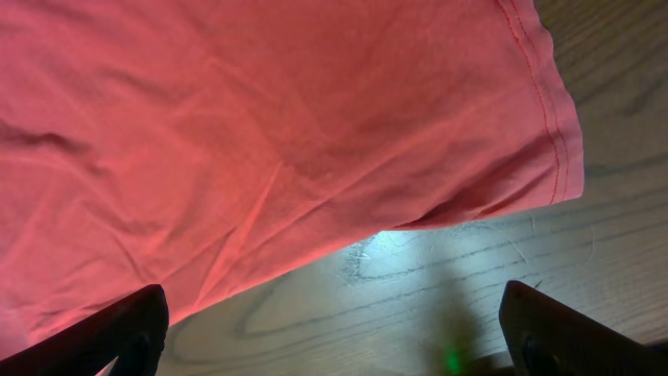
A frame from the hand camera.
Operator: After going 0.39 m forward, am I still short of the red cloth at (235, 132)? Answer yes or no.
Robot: no
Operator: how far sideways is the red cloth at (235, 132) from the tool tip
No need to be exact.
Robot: 3 in to the left
